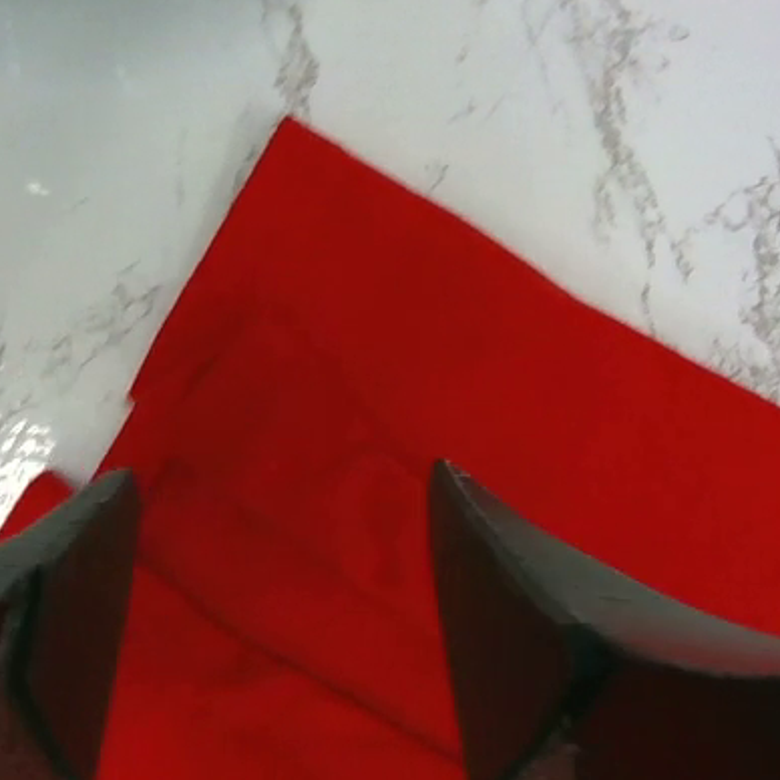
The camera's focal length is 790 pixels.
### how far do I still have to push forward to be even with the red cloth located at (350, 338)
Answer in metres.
Around 0.063 metres to go.

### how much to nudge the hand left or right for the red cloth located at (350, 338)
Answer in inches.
0.7 inches right, roughly.

